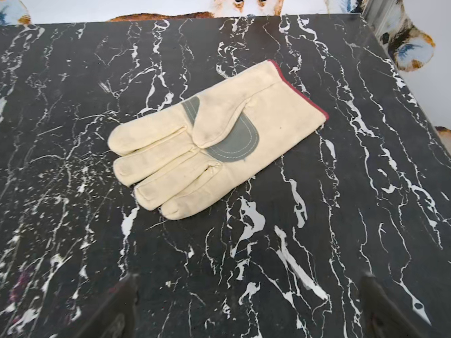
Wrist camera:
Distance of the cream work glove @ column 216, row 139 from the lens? Roughly 0.267 m from the viewpoint.
